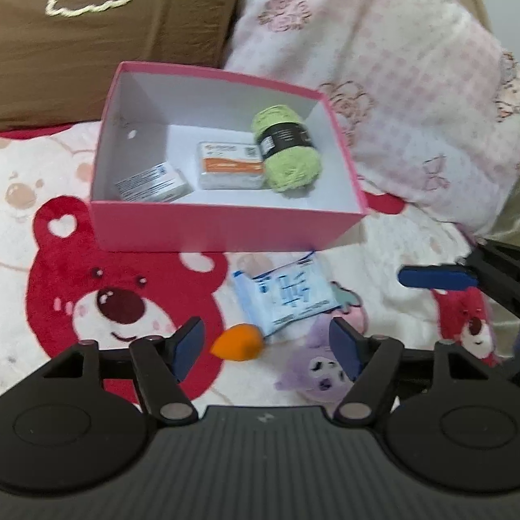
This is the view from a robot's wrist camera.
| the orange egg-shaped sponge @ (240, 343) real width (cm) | 5 |
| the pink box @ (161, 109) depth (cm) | 37 |
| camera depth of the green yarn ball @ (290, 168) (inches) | 15 |
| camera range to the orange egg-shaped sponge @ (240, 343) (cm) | 29 |
